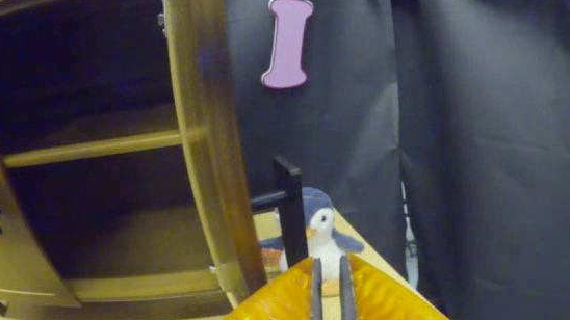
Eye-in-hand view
<question>Camera distance of point [60, 239] in millimetres? Roughly is fine. Return JSON.</question>
<answer>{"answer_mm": 619}</answer>
<question>Am I right that point [417, 312] is closer to the camera than the small penguin toy, or not? Return JSON.</question>
<answer>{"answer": true}</answer>
<question>How far does the camera sit from point [477, 255] in millimetres? Roughly is fine. Return JSON.</question>
<answer>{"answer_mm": 638}</answer>
